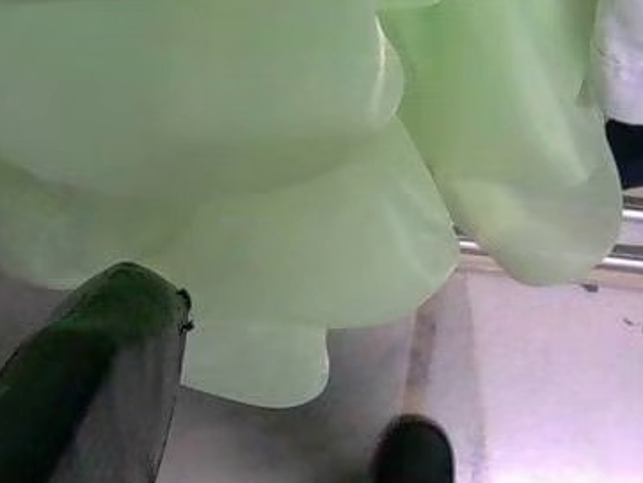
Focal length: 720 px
In this image, the depth of pixel (588, 47) is roughly 200 mm.
Pixel (588, 47) lies at a distance from pixel (114, 340) of about 170 mm.
Depth-wise, of pixel (512, 146) and pixel (523, 379), the nearer is pixel (512, 146).
The camera sees pixel (576, 364) at a depth of 602 mm.
Measured in 3D, the distance from pixel (523, 379) to pixel (512, 146) is 436 mm.
From where the picture was taken, pixel (425, 363) is about 617 mm away.
